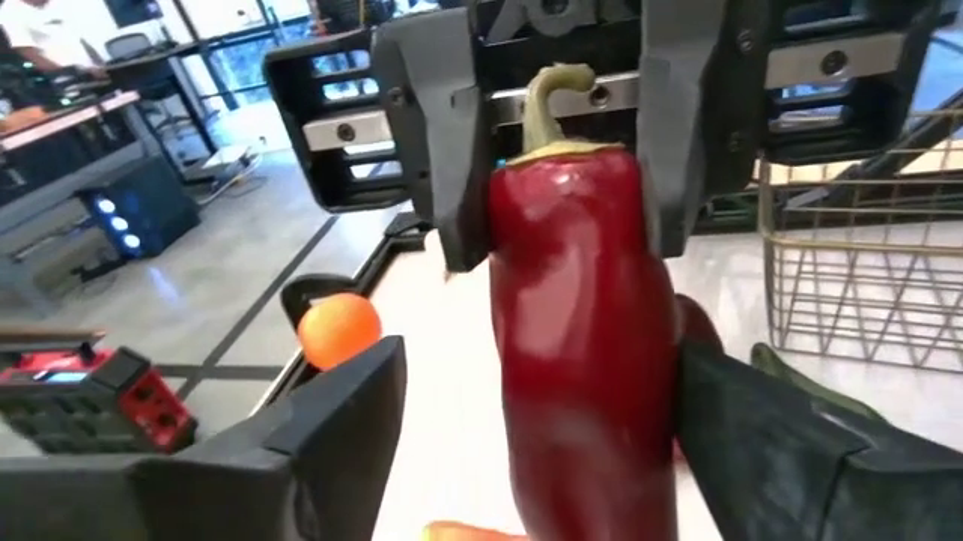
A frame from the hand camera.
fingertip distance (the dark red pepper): 2.4 cm.
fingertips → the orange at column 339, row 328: 36.6 cm.
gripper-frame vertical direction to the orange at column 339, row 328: Down.
